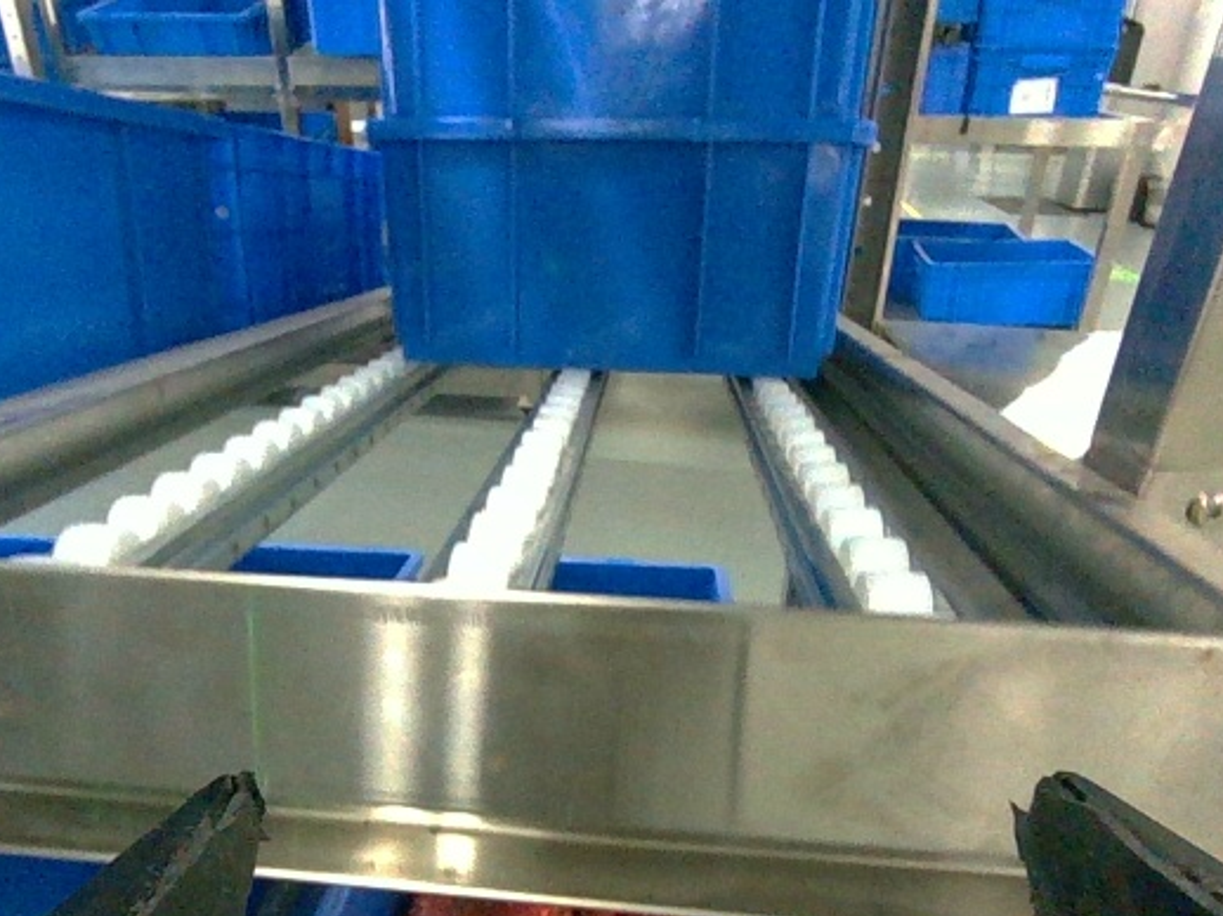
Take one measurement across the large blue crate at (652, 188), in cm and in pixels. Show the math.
Physical size: about 31.9 cm
Edges: (388, 188), (855, 188)
Apparent size = 855 - 388 = 467 px
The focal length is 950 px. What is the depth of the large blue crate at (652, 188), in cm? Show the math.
Depth = focal length * physical size / apparent size = 950 * 31.9 / 467 = 64.9 cm
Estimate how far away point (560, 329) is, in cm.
68.7
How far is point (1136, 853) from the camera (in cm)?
8.2
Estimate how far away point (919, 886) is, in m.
0.26
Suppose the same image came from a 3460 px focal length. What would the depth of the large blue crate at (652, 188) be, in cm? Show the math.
Depth = focal length * physical size / apparent size = 3460 * 31.9 / 467 = 236.3 cm
